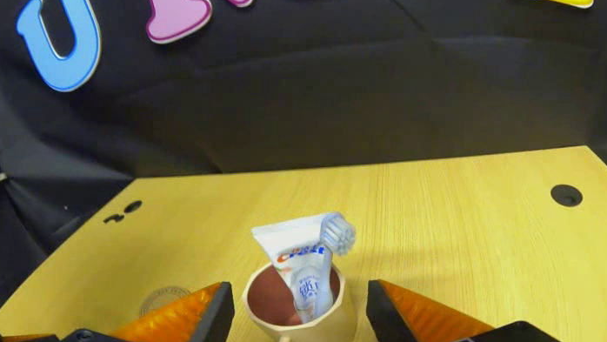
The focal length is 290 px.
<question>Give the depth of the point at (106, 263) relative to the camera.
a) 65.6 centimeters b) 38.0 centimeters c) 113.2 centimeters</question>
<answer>b) 38.0 centimeters</answer>
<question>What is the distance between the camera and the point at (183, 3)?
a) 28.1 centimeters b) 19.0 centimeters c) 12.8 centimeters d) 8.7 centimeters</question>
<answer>a) 28.1 centimeters</answer>
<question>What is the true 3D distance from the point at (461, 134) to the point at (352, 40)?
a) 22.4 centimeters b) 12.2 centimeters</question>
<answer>a) 22.4 centimeters</answer>
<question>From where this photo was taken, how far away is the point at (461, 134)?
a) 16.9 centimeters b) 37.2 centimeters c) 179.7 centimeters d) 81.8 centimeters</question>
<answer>b) 37.2 centimeters</answer>
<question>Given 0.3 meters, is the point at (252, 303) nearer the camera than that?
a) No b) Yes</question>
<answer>b) Yes</answer>
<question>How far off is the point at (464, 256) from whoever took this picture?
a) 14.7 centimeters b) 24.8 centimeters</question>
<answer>b) 24.8 centimeters</answer>
